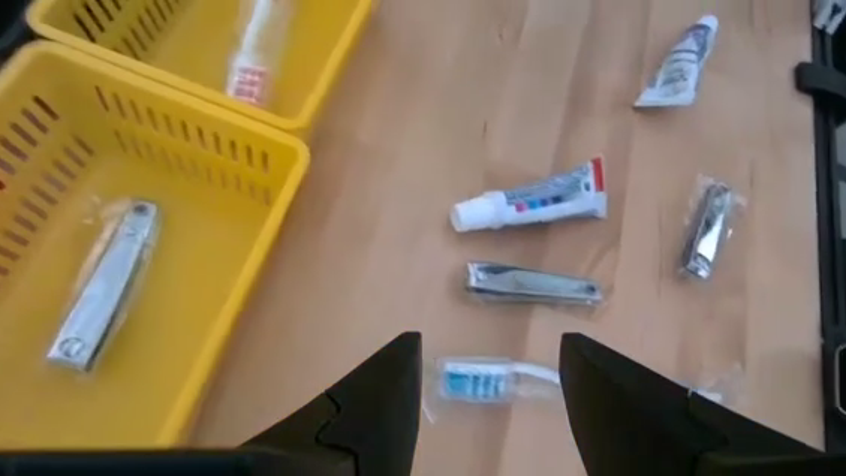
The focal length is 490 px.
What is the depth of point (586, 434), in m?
0.091
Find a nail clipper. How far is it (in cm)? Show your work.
Position in the image: (102, 285)
Edge pixels: (68, 364), (150, 204)
Span in the image = √((150 − 68)² + (364 − 204)²) = 180 px
Actual span ≈ 7.6 cm
Depth = focal length × actual span / span in the image = 490 × 7.6 / 180 = 20.7 cm
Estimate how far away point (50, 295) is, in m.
0.208
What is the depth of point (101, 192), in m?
0.225
